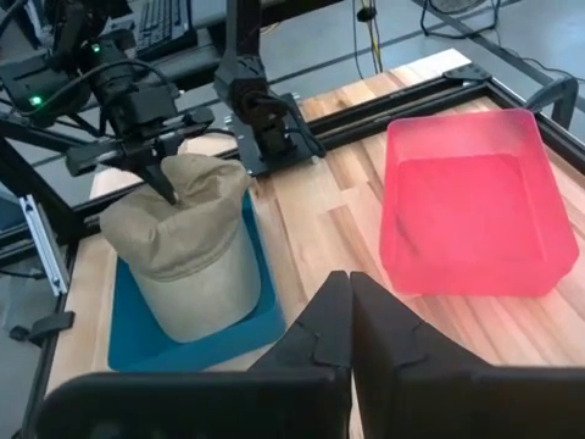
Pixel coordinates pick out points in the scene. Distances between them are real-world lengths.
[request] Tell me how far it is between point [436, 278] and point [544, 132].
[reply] Approximately 0.30 m
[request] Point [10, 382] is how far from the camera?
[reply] Approximately 1.58 m
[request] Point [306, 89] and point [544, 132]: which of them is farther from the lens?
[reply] Point [306, 89]
